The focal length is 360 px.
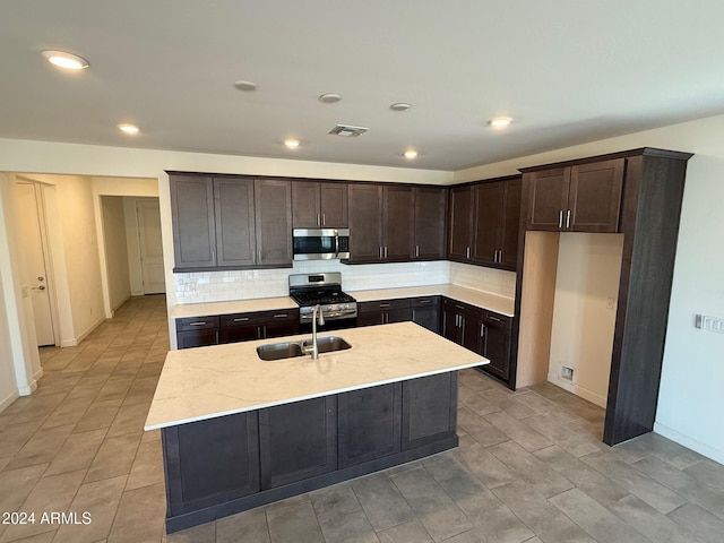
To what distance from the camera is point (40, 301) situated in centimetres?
520

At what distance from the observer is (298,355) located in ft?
9.75

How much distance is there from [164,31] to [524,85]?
185cm

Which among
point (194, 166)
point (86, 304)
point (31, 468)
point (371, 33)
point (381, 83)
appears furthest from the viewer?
point (86, 304)

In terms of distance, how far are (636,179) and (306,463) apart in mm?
3150

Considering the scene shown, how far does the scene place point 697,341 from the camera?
2.88 m

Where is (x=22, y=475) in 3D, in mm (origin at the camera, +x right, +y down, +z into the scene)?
(-2485, 1493, 2619)

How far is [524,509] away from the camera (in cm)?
233

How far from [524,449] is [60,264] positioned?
6423 mm

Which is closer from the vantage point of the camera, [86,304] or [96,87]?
[96,87]

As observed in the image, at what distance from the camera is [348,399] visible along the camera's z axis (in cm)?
250

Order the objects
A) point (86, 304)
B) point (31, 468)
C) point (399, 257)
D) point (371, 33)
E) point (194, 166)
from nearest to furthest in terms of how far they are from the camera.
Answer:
point (371, 33) < point (31, 468) < point (194, 166) < point (399, 257) < point (86, 304)

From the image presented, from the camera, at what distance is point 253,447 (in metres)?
2.26

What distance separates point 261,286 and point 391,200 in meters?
2.07

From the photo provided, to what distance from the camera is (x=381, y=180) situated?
16.8ft

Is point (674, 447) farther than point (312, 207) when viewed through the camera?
No

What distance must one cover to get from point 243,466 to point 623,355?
9.82 ft

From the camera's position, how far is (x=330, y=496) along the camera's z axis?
2.43 m

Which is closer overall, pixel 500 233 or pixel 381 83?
pixel 381 83

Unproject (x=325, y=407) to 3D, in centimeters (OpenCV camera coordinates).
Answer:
(-25, 93, 243)

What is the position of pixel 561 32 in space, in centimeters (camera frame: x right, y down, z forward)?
(83, -99, 149)

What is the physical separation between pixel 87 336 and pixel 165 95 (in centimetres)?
529

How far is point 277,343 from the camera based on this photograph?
9.60ft
